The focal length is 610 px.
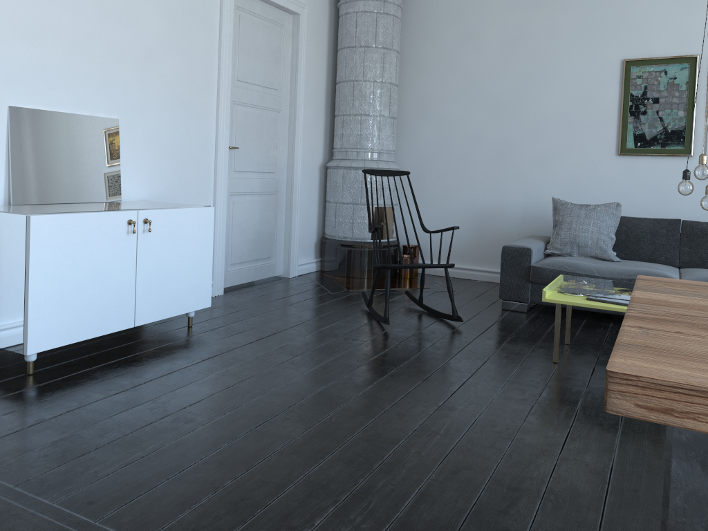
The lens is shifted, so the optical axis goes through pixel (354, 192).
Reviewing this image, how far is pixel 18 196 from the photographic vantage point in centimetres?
312

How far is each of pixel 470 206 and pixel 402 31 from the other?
1878 mm

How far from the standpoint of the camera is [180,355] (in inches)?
123

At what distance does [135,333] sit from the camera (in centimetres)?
349

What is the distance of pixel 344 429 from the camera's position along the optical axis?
2.31 m

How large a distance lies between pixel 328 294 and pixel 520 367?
1.96 meters

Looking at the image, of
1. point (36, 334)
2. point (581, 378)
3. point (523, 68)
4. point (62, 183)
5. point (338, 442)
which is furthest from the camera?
point (523, 68)

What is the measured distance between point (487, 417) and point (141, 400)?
1.42m

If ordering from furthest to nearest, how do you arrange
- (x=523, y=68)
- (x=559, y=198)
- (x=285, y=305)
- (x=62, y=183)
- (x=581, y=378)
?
(x=523, y=68), (x=559, y=198), (x=285, y=305), (x=62, y=183), (x=581, y=378)

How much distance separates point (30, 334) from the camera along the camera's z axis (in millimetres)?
2661

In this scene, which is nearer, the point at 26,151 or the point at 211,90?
the point at 26,151

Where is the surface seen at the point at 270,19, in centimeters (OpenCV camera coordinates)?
(-70, -147, 514)

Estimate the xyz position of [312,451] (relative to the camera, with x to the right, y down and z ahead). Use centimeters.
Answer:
(-15, 90, 213)

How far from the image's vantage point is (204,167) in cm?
442

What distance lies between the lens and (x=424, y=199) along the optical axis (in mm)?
6014

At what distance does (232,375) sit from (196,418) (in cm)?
50

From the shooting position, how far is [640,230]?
4.76 m

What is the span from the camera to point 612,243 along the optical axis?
4.67m

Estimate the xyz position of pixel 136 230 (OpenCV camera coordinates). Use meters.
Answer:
(-1.13, 0.20, 3.16)

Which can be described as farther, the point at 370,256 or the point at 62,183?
the point at 370,256

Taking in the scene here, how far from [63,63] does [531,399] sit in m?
2.97

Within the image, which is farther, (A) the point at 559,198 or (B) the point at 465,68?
(B) the point at 465,68

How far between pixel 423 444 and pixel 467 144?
3945 mm
